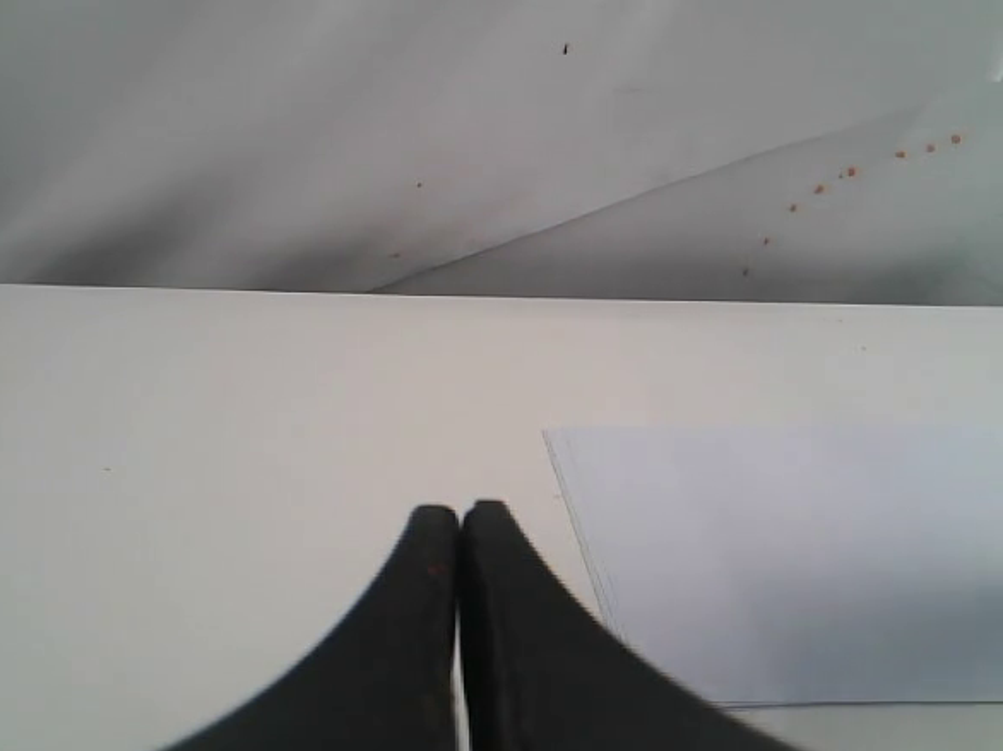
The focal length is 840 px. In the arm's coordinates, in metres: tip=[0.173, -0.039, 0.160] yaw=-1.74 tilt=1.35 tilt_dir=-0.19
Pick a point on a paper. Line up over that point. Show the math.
Paper: at (784, 565)
Spot straight below the gripper: below the image
Error right in the image ≈ 0.185 m
Error up in the image ≈ 0.229 m
Image right, in the arm's axes = (cos(yaw), sin(yaw)) = (cos(-1.74), sin(-1.74)) = (-0.168, -0.986)
Image up, in the arm's axes = (-sin(yaw), cos(yaw)) = (0.986, -0.168)
Move = error right * image right + error up * image up = 0.185 * (-0.168, -0.986) + 0.229 * (0.986, -0.168) = (0.195, -0.221) m
Target = tip + move = (0.173, -0.039) + (0.195, -0.221) = (0.368, -0.260) m
Length of the move = sqrt(0.195^2 + (-0.221)^2) = 0.295 m
Lined up before moving (within 0.02 m)? 0.295 >= 0.02, so no
